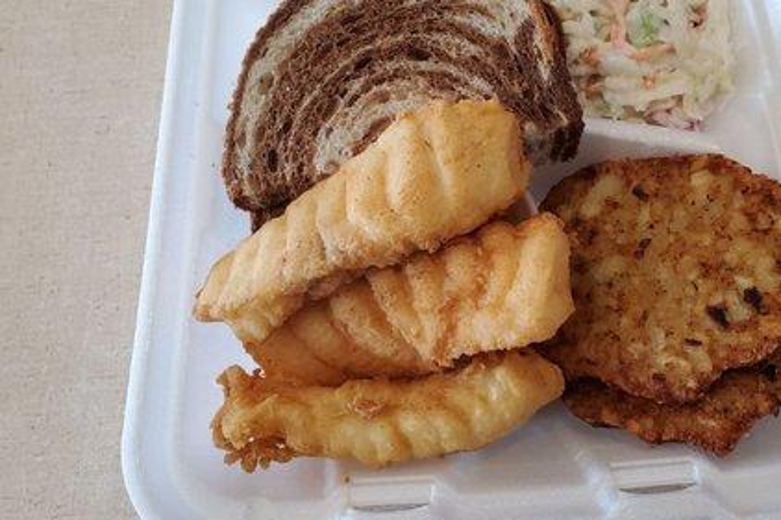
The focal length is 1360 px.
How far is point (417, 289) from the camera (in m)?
0.40
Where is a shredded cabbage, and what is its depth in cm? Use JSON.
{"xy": [635, 32], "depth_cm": 49.0}
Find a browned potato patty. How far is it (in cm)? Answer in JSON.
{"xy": [676, 272], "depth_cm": 42.9}
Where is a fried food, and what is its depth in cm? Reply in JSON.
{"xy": [384, 411], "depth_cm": 40.1}
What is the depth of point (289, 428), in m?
0.40
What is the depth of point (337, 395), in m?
0.41
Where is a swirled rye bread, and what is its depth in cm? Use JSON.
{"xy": [393, 61], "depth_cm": 46.7}
